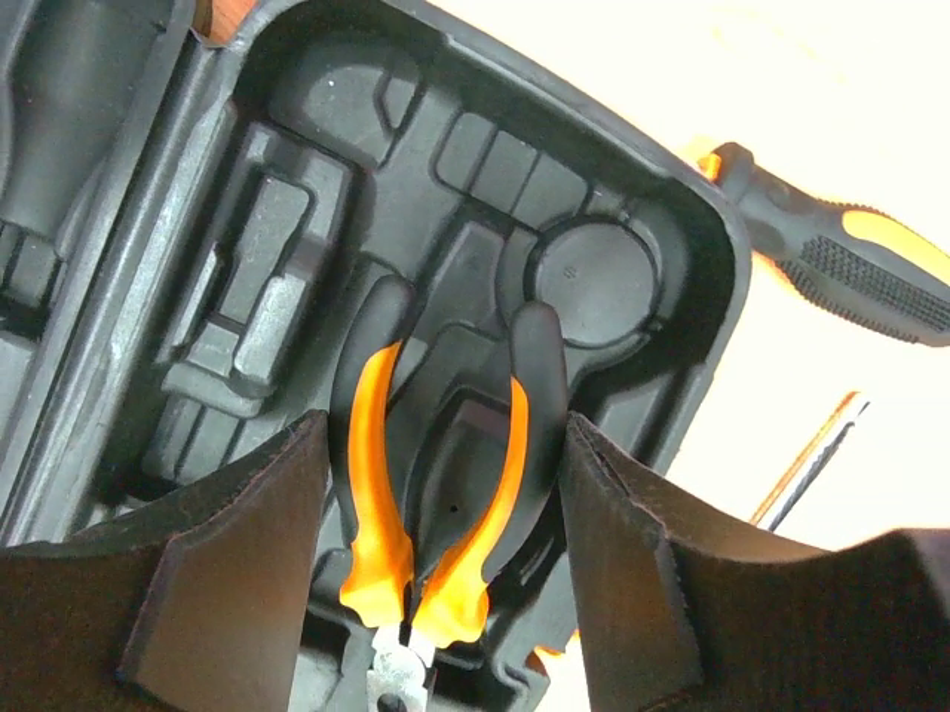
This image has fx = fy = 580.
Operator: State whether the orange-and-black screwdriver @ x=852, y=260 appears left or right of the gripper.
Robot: right
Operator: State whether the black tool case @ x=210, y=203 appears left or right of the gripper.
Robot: left
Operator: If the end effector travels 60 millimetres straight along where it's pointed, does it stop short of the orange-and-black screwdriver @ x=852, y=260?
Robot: No.
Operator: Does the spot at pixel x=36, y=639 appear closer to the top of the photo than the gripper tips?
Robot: No.
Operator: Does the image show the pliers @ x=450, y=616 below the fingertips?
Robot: Yes.
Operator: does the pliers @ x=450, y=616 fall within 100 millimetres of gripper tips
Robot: Yes.
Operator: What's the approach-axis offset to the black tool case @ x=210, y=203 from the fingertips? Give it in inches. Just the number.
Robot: 1.3
